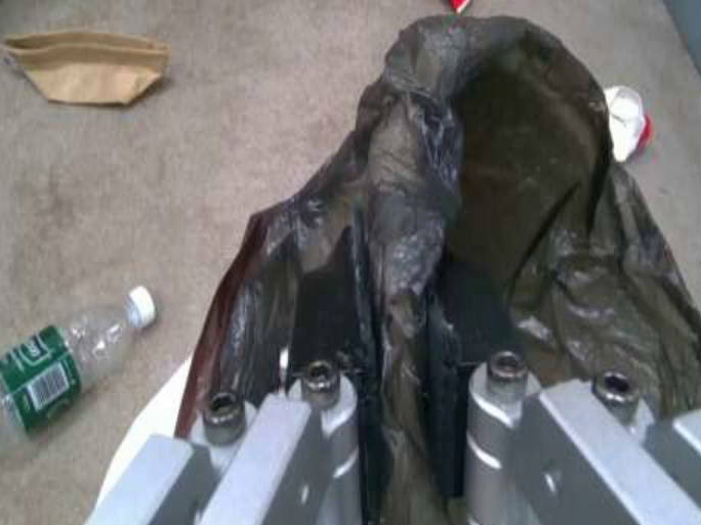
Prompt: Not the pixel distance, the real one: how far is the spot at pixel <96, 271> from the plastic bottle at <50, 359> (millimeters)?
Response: 137 millimetres.

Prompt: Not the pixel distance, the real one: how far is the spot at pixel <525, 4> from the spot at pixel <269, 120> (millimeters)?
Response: 676 millimetres.

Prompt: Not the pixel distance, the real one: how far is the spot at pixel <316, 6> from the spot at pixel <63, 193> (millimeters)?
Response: 538 millimetres.

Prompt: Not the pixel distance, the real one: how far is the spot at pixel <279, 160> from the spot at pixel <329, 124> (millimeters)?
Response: 106 millimetres.

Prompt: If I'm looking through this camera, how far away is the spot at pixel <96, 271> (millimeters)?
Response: 588 millimetres.

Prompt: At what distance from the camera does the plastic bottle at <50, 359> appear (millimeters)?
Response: 466 millimetres.

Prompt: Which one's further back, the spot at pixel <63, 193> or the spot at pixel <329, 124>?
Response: The spot at pixel <329, 124>.

